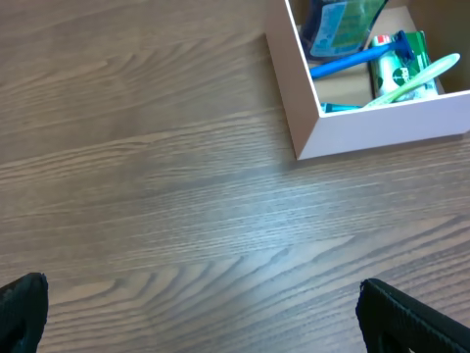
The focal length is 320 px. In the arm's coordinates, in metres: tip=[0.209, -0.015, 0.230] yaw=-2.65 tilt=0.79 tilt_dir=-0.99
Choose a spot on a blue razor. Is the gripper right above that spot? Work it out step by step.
Blue razor: pixel (400, 45)
Where the gripper would land: (223, 287)
Gap right in the image ≈ 0.198 m
Gap up in the image ≈ 0.250 m
Image right, in the arm's axes = (cos(yaw), sin(yaw)) = (cos(-2.65), sin(-2.65)) = (-0.882, -0.472)
Image up, in the arm's axes = (-sin(yaw), cos(yaw)) = (0.472, -0.882)
Move = gap right · image right + gap up · image up = 0.198 · (-0.882, -0.472) + 0.250 · (0.472, -0.882) = (-0.057, -0.314) m
Goal = tip + move = (0.209, -0.015) + (-0.057, -0.314) = (0.152, -0.329) m
Distance to move = √((-0.057)² + (-0.314)²) = 0.319 m
Lined up (within 0.02 m)? 0.319 ≥ 0.02, so no
